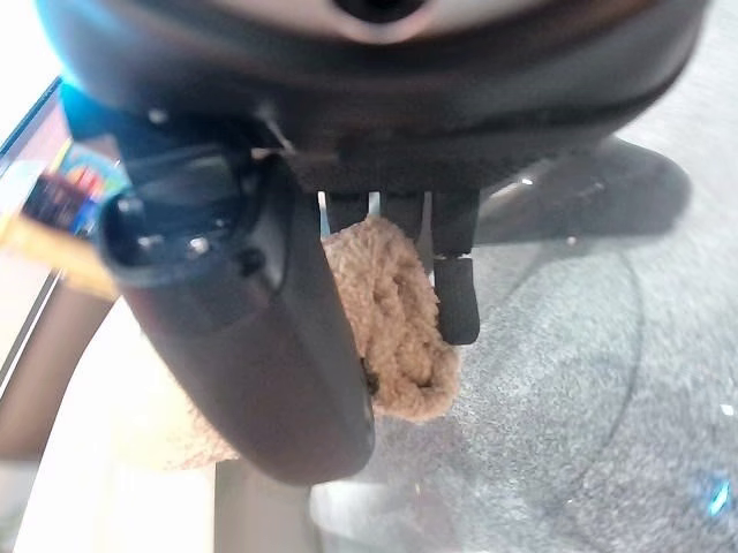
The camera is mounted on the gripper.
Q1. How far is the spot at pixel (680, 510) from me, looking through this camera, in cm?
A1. 32.8 centimeters

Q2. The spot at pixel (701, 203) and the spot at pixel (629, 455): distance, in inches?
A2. 12.2 inches

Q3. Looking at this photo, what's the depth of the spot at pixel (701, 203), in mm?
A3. 418 millimeters

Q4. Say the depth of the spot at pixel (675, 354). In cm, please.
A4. 38.0 centimeters

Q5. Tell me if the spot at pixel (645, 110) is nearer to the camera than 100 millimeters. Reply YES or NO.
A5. YES

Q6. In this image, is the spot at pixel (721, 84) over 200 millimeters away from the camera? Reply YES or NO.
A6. YES

